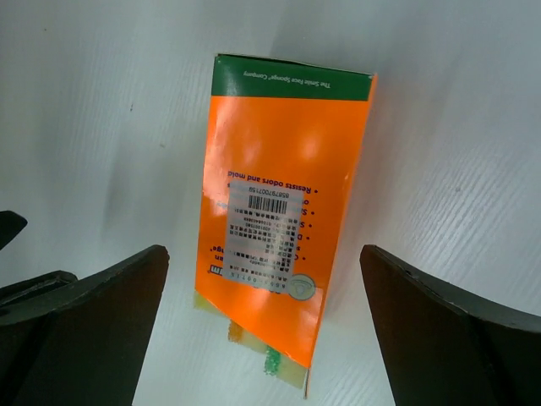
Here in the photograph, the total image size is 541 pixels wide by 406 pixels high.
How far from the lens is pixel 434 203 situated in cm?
19.5

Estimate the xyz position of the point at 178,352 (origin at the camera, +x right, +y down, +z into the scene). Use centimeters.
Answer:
(-7.9, 12.6, 28.3)

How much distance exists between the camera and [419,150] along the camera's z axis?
18.9 centimetres

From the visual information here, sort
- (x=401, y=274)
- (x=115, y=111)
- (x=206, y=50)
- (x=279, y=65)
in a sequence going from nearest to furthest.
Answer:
(x=401, y=274) < (x=279, y=65) < (x=206, y=50) < (x=115, y=111)

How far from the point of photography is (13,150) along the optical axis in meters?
0.275

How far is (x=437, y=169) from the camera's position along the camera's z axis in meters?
0.189

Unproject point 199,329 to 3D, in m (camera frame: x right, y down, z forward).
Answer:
(-0.058, 0.101, 0.270)

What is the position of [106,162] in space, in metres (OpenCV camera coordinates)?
(-0.125, -0.033, 0.252)

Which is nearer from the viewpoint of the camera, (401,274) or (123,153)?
(401,274)

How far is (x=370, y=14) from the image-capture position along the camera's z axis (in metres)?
0.178

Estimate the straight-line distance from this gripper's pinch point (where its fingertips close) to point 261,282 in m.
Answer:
0.018

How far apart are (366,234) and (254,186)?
97 mm

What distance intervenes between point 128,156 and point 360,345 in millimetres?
217

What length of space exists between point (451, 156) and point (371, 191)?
4.8 centimetres

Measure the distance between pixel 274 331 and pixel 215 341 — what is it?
12.5cm

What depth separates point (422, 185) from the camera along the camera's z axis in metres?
0.194

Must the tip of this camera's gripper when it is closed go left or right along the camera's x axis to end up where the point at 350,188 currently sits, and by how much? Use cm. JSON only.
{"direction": "right", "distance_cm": 3.7}

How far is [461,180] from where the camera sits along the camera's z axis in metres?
0.187

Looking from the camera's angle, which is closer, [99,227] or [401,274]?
[401,274]

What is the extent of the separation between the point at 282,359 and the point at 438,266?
0.112 meters

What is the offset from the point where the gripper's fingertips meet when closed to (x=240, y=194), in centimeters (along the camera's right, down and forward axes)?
(-1.0, -2.5, 0.1)

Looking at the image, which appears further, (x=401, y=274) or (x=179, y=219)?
(x=179, y=219)

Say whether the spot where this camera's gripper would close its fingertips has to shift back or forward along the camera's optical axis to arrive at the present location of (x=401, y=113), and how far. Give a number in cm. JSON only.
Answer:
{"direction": "forward", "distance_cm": 3.8}

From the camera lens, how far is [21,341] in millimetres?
64

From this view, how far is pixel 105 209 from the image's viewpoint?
26.4cm

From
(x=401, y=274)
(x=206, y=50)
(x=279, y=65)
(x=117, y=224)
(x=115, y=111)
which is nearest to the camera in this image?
(x=401, y=274)

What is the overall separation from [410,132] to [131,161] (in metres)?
0.192
